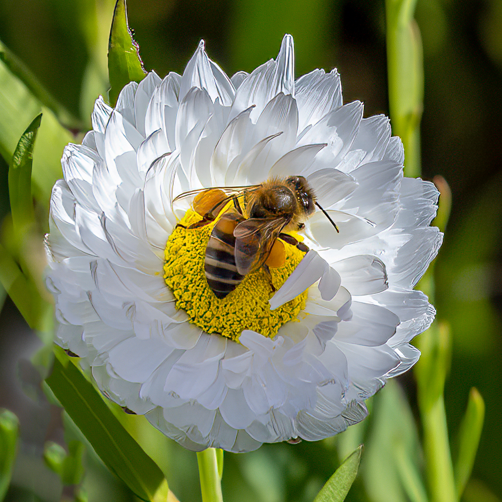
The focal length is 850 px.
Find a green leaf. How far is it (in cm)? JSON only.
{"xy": [22, 178], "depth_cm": 8.0}
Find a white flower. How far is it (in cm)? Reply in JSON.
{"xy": [146, 216], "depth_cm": 8.1}
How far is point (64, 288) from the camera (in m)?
0.075
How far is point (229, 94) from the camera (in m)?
0.086
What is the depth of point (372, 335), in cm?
7.8
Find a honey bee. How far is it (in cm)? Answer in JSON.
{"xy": [250, 226], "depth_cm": 8.2}
